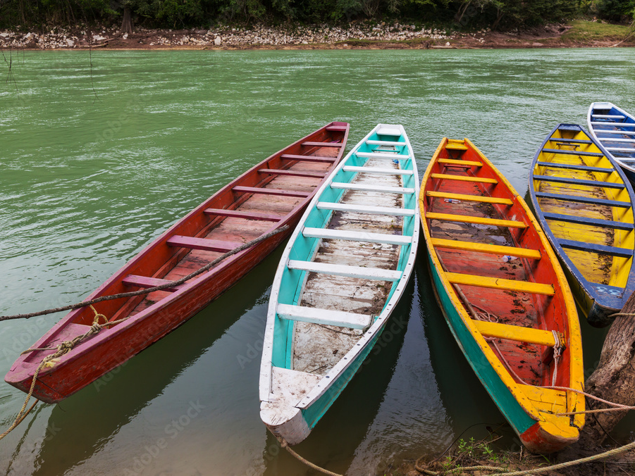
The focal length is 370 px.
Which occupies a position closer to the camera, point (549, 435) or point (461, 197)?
point (549, 435)

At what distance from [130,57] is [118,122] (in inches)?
798

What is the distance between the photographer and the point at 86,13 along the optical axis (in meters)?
3.45

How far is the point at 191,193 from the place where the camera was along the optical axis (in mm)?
7667

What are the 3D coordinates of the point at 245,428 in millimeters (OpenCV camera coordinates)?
(-676, 1788, 3425)

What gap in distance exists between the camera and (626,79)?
782 inches

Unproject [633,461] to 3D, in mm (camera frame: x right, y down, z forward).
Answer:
(2257, 1597, 2654)

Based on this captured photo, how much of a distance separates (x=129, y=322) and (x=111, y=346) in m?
0.25

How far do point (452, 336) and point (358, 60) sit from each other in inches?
1071

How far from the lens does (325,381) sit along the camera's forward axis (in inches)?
109

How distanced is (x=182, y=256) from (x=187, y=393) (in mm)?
1967

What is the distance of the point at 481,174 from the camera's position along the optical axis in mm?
7471

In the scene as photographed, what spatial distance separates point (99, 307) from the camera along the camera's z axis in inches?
149

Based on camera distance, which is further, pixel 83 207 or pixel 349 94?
pixel 349 94

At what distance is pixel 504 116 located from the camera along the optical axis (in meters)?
13.3

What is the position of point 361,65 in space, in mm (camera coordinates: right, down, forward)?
(3022, -11829, 25101)

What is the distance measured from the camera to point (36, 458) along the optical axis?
10.3 feet

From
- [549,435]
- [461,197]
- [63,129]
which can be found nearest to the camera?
[549,435]

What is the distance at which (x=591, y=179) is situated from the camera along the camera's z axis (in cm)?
749

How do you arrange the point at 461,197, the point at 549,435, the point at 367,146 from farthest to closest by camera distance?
the point at 367,146, the point at 461,197, the point at 549,435

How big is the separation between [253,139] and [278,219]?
19.7ft

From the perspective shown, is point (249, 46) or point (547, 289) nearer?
point (547, 289)

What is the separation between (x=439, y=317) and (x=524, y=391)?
1.93 metres
